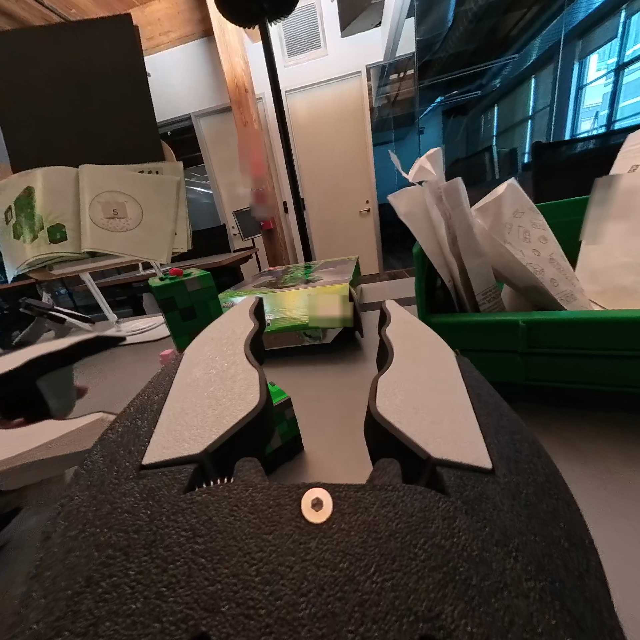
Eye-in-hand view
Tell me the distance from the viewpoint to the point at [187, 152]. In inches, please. 145.4 inches
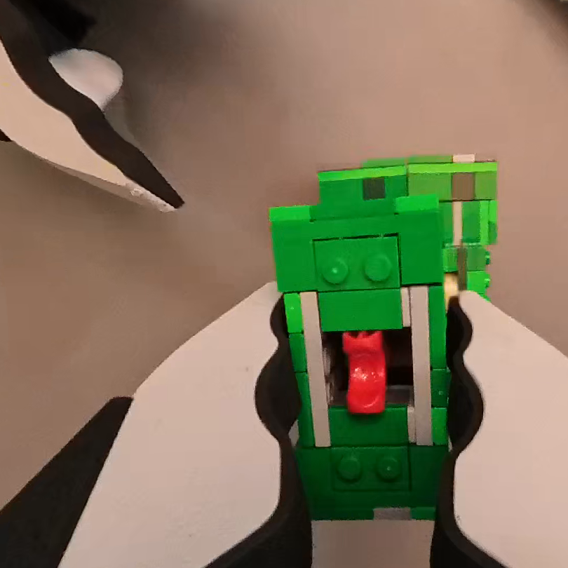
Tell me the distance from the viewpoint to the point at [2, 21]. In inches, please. 7.8 inches
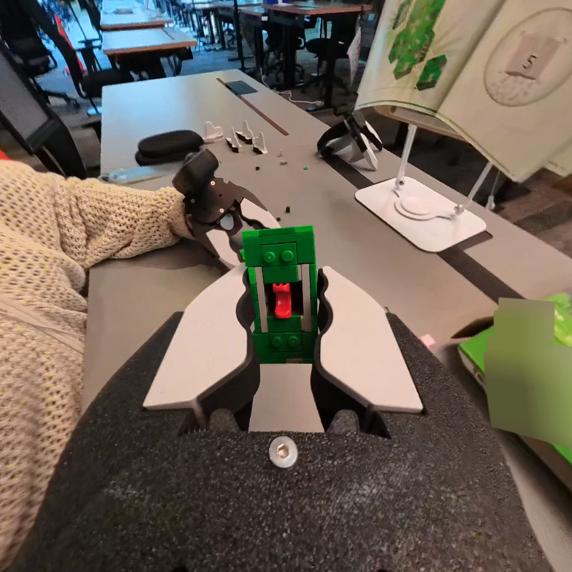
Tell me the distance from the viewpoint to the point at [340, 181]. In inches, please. 22.9 inches
